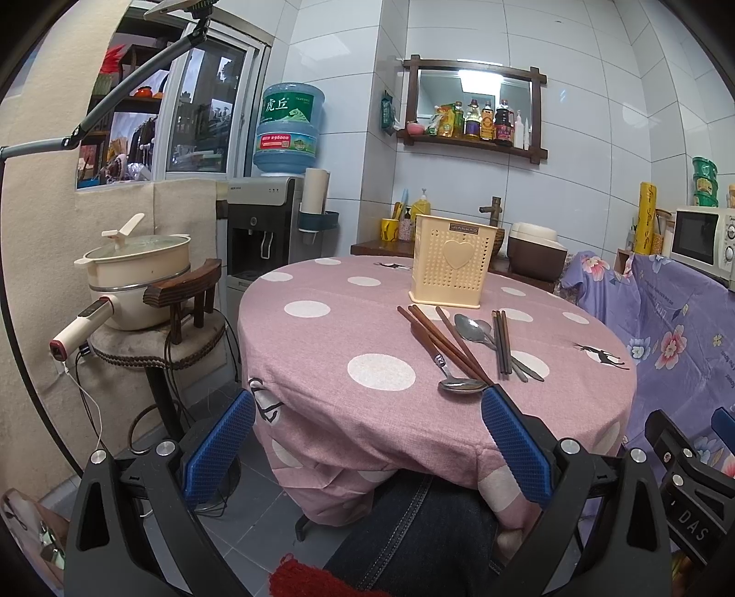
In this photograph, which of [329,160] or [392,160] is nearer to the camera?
[329,160]

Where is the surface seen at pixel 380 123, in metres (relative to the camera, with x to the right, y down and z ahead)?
(0.056, -0.835, 1.082)

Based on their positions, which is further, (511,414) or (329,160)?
(329,160)

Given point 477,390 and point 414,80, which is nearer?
point 477,390

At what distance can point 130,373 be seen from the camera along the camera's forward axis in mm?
692

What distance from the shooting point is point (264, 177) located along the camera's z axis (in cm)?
92.0

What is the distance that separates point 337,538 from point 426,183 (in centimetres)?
159.2

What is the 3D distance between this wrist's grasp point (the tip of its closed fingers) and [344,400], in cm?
11.6

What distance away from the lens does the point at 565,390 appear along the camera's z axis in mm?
263

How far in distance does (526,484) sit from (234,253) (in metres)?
1.21

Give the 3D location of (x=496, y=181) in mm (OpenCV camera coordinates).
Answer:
(653, -641, 1222)

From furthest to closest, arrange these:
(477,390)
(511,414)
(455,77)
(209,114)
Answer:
(455,77), (209,114), (477,390), (511,414)

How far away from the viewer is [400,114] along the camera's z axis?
4.158 feet

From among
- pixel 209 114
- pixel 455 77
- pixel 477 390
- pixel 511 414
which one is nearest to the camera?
pixel 511 414

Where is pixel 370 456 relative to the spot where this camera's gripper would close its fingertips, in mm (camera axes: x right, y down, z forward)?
(2, 99, 100)

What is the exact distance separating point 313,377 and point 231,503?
83.2cm

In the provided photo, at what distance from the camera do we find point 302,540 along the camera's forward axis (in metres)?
0.62

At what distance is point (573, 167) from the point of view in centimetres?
102.5

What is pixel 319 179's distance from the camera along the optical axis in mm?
921

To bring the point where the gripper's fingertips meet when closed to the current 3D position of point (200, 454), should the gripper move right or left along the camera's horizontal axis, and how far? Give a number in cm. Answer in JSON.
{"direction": "left", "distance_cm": 4.8}

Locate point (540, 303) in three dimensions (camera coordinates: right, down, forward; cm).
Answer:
(42.2, -1.1, 59.7)

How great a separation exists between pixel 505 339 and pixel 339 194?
3.236 feet

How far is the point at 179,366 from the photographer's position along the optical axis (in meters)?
0.47

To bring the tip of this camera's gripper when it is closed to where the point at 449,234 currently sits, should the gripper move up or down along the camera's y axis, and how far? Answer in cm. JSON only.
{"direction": "up", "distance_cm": 16.0}

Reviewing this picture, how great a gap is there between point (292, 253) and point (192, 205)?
0.46m

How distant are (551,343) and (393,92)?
4.555 ft

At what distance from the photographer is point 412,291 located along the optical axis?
53.1cm
